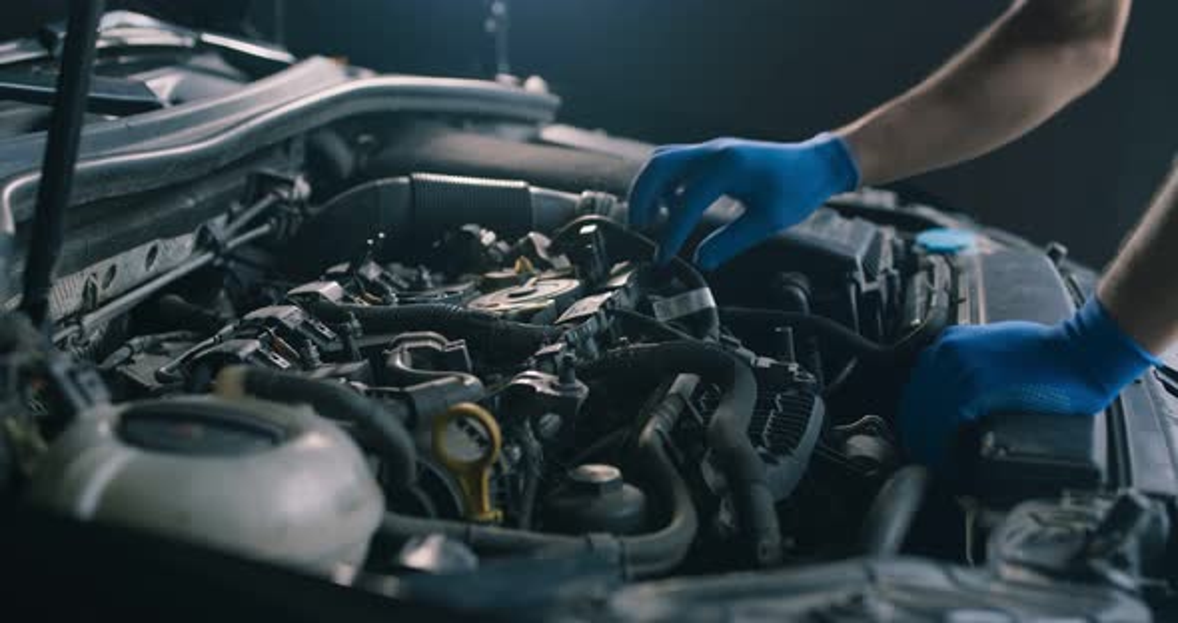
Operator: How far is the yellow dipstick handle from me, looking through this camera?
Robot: 1.03 m
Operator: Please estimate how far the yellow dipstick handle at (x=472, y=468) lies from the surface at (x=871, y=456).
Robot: 0.32 m
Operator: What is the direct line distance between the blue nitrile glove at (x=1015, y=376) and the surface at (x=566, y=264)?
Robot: 0.38 m
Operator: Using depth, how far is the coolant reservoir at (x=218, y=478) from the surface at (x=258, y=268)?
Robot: 0.62 m
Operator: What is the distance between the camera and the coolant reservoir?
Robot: 0.87 m
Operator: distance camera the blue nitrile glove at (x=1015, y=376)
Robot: 1.18 m
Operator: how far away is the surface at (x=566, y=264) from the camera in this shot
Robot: 1.39 m
